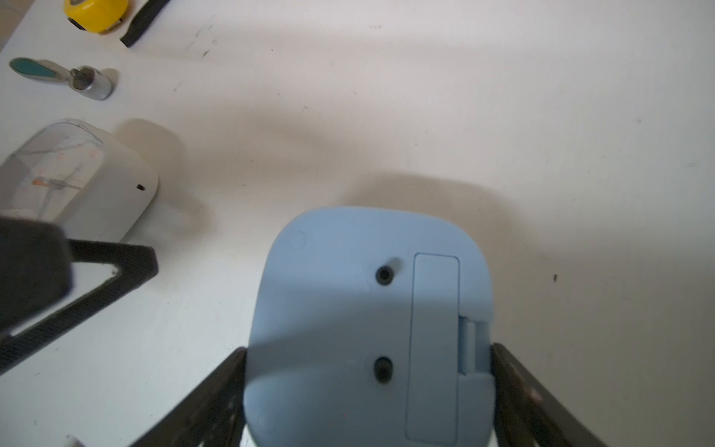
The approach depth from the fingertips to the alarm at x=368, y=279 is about 0.2 inches.
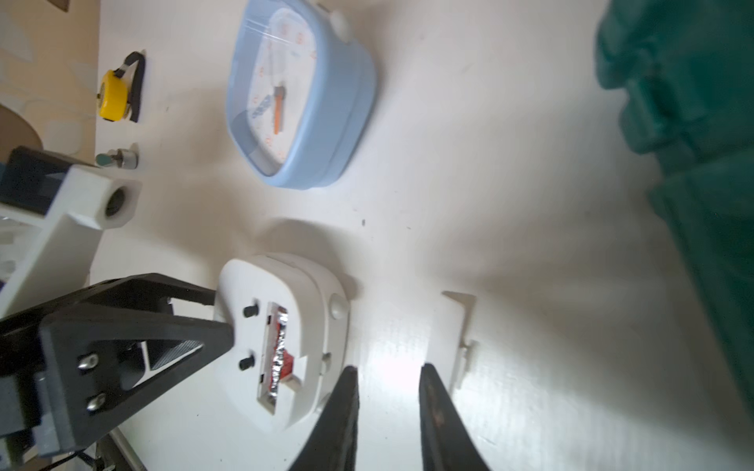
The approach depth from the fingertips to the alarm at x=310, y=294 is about 2.2 inches.
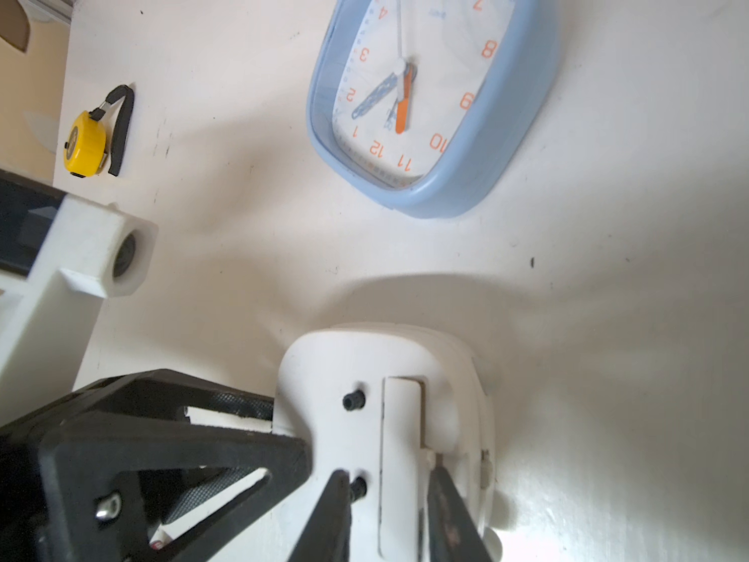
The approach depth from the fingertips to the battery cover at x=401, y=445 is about 0.8 inches.
